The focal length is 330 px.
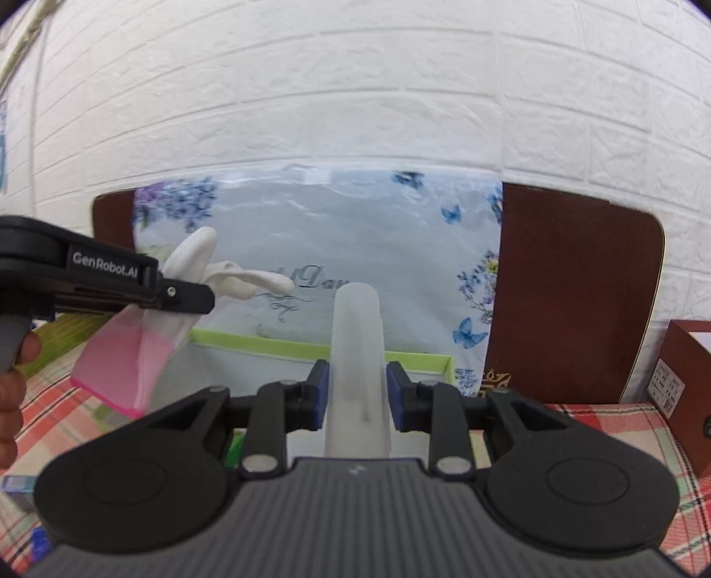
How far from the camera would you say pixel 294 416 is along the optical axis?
89mm

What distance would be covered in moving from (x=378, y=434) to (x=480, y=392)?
0.28 metres

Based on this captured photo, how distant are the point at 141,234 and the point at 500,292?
1.531 feet

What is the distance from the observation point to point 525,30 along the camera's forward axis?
22.9cm

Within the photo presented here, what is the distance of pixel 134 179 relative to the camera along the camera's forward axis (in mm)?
405

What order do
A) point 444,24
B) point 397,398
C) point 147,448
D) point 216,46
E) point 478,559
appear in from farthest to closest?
point 216,46, point 444,24, point 397,398, point 147,448, point 478,559

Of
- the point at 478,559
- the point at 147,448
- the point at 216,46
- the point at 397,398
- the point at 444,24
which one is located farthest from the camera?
the point at 216,46

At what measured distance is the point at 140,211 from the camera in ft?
1.28

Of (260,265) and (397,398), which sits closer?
(397,398)

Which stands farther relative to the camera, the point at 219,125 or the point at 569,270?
the point at 219,125

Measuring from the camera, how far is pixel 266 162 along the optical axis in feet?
1.14

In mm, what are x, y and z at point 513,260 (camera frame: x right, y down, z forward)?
(154, -26, 296)

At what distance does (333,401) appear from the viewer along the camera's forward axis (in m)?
0.12

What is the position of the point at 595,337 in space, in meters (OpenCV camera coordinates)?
(0.264, 0.055, 0.291)

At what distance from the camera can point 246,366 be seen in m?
0.32

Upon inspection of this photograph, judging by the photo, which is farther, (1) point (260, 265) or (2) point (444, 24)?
(1) point (260, 265)

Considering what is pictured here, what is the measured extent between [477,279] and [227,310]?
0.981 feet

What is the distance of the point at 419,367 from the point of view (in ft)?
0.92

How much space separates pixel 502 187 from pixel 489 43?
0.515 feet

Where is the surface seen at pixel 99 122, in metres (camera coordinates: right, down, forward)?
(-0.447, -0.287, 0.392)

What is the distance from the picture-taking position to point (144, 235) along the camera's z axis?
15.67 inches

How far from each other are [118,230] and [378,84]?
1.427 ft

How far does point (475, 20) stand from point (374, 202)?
0.23 m
